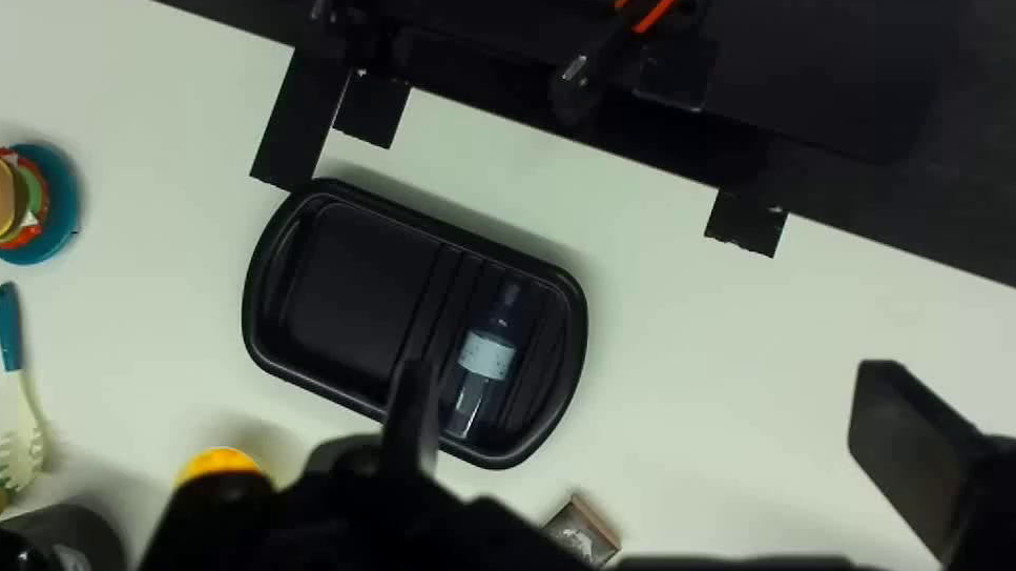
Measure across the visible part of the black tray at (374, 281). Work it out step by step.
True size ≈ 25.6 cm
Edges: (252, 261), (573, 388)
Apparent size = √((573 - 252)² + (388 - 261)²) = 345 px
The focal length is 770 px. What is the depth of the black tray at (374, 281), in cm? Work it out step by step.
Depth = focal length · true size / apparent size = 770 · 25.6 / 345 = 57.1 cm
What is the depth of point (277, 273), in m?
0.589
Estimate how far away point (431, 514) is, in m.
0.097
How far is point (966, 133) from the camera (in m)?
1.244
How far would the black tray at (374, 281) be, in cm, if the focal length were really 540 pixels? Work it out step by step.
Depth = focal length · true size / apparent size = 540 · 25.6 / 345 = 40.1 cm
